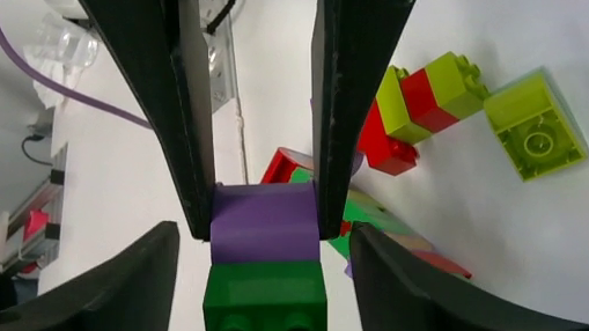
> Suppose I flip the picture like a mirror. Where does the lime brick near <455, 78> land relative to the green brick near <265, 309>: right or left?
(A) right
(B) left
B
> Reading the image from right to left, which do you come to first, the lime brick near <455, 78> or the green brick near <265, 309>?
(A) the green brick
(B) the lime brick
B
> Which direction should the green brick near <265, 309> be pushed, away from the camera or toward the camera, so it ends up the same distance from the lens as the lime brick near <455, 78>?
(A) toward the camera
(B) away from the camera
B
> After a quarter turn clockwise of the image, which of the green brick near <265, 309> or the lime brick near <455, 78> lies closer to the left edge?
(A) the lime brick
(B) the green brick
B
> If a torch held at the camera lights two identical objects, which ends up lit more weakly, the lime brick near <455, 78> or the green brick near <265, 309>?
(A) the lime brick
(B) the green brick
A
